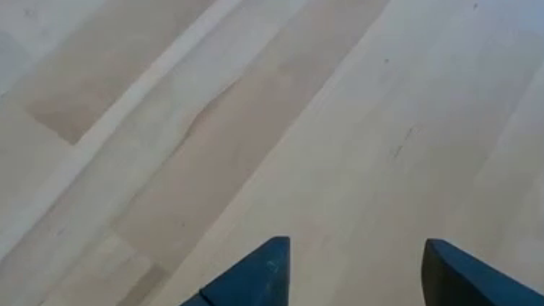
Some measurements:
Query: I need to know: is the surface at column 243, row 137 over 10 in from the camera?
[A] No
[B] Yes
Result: B
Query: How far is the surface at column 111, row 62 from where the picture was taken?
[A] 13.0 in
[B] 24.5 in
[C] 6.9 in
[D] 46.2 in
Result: A
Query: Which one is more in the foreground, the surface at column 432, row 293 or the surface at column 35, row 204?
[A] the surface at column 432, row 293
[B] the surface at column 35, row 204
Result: A
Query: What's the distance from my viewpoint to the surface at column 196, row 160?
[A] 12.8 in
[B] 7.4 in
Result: A
